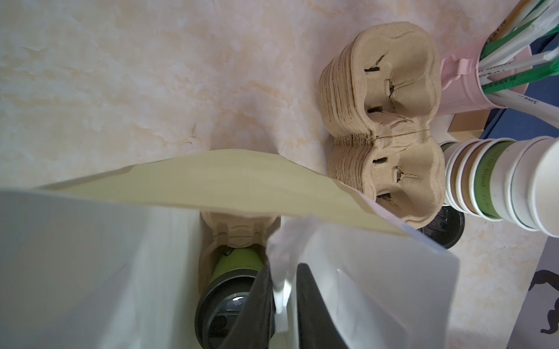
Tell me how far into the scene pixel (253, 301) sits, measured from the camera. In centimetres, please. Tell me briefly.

Pixel (253, 301) appears at a camera distance of 7.1 centimetres.

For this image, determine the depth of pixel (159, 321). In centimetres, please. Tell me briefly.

Along the camera's viewing axis, pixel (159, 321) is 30.3 centimetres out.

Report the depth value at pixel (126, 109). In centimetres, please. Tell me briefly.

The range from the camera to pixel (126, 109) is 26.9 centimetres.

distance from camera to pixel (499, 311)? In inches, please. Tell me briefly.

The distance between the lens and pixel (499, 311) is 18.2 inches.

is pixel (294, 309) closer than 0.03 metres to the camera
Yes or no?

No.

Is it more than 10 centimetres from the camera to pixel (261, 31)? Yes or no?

Yes.

